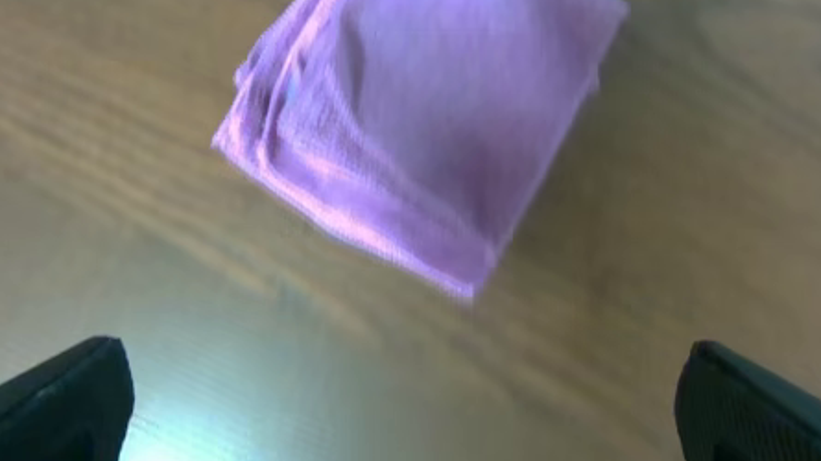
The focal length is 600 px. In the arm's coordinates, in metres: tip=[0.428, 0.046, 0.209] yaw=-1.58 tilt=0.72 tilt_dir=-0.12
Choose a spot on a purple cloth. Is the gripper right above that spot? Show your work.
Purple cloth: pixel (417, 74)
Where the gripper would land: (355, 330)
Offset right in the picture ≈ 0.024 m
Offset up in the picture ≈ 0.114 m
Picture right, in the arm's axes = (cos(yaw), sin(yaw)) = (cos(-1.58), sin(-1.58)) = (-0.009, -1.000)
Picture up, in the arm's axes = (-sin(yaw), cos(yaw)) = (1.000, -0.009)
Move = offset right × picture right + offset up × picture up = 0.024 × (-0.009, -1.000) + 0.114 × (1.000, -0.009) = (0.114, -0.025) m
Target = tip + move = (0.428, 0.046) + (0.114, -0.025) = (0.542, 0.021) m
Length of the move = √(0.114² + (-0.025)²) = 0.117 m
Lined up (within 0.02 m)? 0.117 ≥ 0.02, so no
